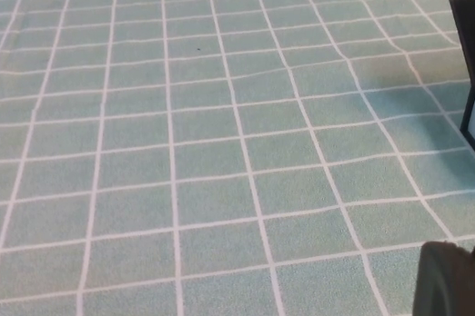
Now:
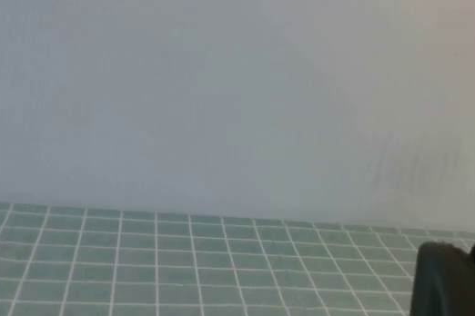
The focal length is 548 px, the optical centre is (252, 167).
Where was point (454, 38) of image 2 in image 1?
out of view
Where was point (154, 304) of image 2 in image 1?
[210, 15]
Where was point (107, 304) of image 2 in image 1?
[160, 20]
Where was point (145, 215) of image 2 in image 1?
out of view
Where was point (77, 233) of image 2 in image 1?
out of view
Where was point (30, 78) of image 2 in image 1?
out of view
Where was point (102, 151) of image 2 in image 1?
out of view
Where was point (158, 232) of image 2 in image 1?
out of view
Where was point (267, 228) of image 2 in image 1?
out of view
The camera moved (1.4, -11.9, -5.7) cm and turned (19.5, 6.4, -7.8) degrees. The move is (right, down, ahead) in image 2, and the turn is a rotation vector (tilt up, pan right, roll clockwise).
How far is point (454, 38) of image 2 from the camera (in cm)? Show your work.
In image 1: out of view, so can't triangulate
Estimated depth ≈ 74.9 cm
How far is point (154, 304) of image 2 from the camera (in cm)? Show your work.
In image 1: (210, 15)
Lens distortion: small
Corrected for the turn = (210, 15) rotated by (-19.5, -6.4, 7.8) degrees = (158, 196)
Shift in y = 196 − 304 = -108 px
Pixels from centre = 196 − 167 = 29 px
Depth = (focal length × move down − pixels from centre × move ahead) ÷ shift = (548 × (-11.9) − 29 × (-5.7)) ÷ (-108) = (-6521.2 − (-165.3)) ÷ (-108) = -6355.9 ÷ (-108) = 58.9 cm
